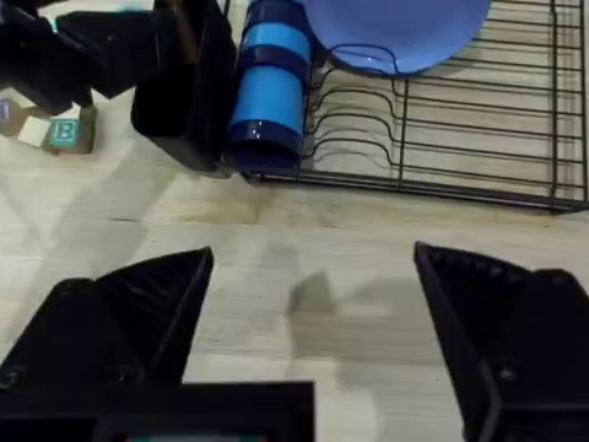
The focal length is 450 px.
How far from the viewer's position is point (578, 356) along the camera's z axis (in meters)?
0.11

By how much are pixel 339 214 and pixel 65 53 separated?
0.29 meters

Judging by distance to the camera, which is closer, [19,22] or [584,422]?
[584,422]

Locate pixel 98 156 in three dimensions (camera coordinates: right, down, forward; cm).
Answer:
(-22.5, -7.4, 52.2)

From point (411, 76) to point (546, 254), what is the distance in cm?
24.6

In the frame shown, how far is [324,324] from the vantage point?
1.517 feet

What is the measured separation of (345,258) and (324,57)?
238 millimetres

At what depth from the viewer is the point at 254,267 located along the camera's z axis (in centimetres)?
48.1

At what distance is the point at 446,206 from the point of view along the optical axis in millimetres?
481

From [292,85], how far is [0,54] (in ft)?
0.80

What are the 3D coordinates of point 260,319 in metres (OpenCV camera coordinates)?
(-0.035, 0.102, 0.468)

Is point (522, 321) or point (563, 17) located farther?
point (563, 17)

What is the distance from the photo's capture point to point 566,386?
10.7cm

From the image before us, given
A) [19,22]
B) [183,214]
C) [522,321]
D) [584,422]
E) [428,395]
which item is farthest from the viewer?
[183,214]

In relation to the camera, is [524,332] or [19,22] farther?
[19,22]

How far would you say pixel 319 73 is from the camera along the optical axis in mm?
524

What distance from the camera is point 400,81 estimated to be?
516 millimetres

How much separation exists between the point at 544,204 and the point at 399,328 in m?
0.20

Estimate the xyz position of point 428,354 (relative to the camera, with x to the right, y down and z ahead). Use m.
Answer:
(0.135, 0.134, 0.449)

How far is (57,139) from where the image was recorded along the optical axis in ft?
1.63

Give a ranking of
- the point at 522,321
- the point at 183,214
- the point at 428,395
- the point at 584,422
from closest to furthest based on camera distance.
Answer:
the point at 584,422 → the point at 522,321 → the point at 428,395 → the point at 183,214

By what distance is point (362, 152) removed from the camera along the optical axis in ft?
1.64

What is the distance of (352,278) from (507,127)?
0.24 meters
